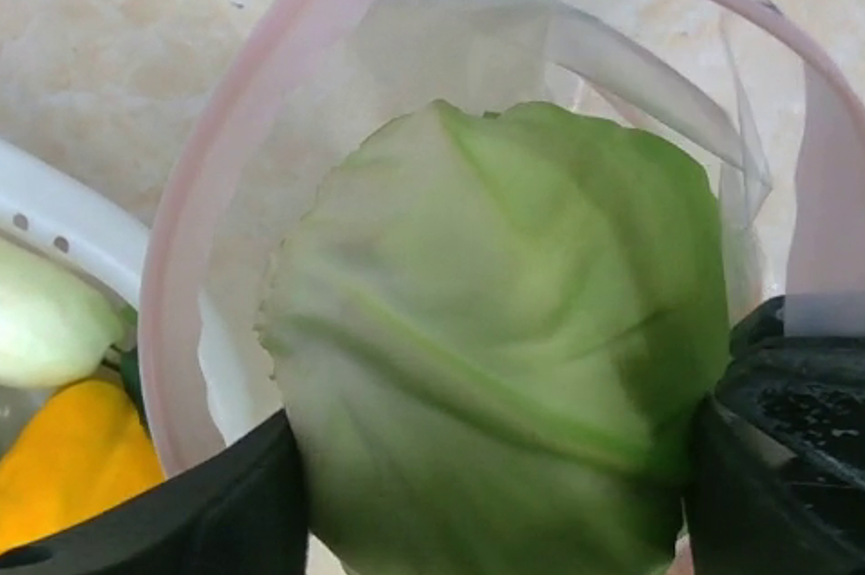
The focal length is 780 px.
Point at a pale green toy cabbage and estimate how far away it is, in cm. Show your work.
Position in the image: (496, 308)
Endpoints: (264, 301), (690, 418)
Apparent size = sqrt((690 - 264)**2 + (418 - 301)**2) = 442 px
Actual size ~ 6.7 cm
Distance = focal length * actual size / apparent size = 780 * 6.7 / 442 = 11.8 cm
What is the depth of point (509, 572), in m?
0.116
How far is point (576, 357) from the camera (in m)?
0.112
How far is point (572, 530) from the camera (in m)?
0.114
